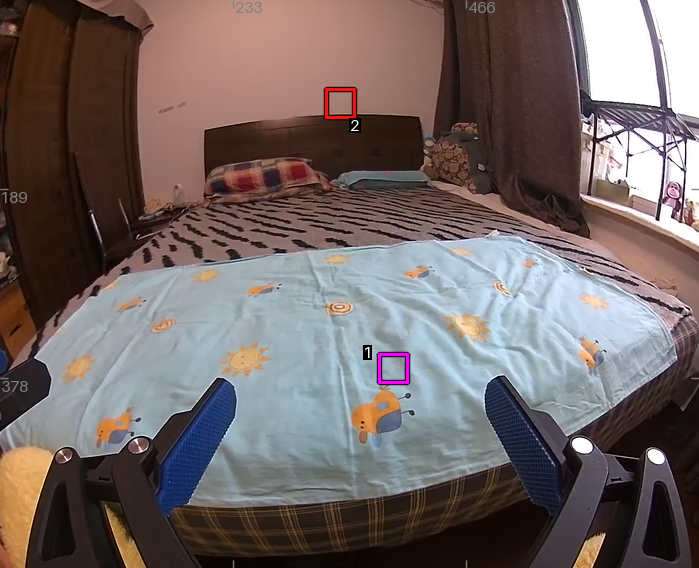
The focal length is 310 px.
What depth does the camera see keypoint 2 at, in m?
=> 1.84m
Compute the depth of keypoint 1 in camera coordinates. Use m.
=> 0.31m
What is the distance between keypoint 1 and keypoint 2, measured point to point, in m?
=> 2.01m
